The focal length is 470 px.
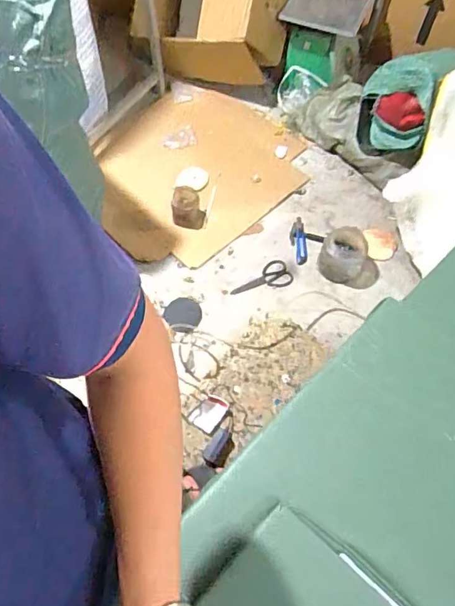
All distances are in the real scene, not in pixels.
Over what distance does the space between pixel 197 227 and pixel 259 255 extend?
0.780 ft

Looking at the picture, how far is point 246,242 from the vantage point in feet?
5.304

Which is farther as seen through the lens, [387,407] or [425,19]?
[425,19]

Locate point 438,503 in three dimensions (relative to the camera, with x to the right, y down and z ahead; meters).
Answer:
(0.217, 0.210, 0.505)

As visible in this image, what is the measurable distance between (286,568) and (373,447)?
0.162 metres

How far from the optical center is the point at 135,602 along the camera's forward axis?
359mm

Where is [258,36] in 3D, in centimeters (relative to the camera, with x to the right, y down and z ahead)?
(9.6, -89.4, 162.5)

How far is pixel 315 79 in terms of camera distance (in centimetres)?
174.1

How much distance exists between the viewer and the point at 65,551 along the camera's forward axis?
12.44 inches

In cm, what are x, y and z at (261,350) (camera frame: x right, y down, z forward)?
(9.6, 14.3, 140.4)

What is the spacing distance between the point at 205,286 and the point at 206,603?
1.126 metres

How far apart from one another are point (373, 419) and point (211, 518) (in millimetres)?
215

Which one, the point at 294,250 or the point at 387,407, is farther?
the point at 294,250

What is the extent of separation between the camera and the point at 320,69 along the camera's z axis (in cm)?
176.9

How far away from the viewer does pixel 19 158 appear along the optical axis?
0.196m

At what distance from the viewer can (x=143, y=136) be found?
1780 millimetres

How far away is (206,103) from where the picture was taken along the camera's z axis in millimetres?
1836

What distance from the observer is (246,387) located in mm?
1353

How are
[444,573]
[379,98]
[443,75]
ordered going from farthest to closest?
1. [379,98]
2. [443,75]
3. [444,573]

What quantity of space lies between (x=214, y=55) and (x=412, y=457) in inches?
63.54

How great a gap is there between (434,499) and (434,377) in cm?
13.8

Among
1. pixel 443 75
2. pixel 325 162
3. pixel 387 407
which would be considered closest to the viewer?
pixel 387 407

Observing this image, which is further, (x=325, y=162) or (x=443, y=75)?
(x=325, y=162)
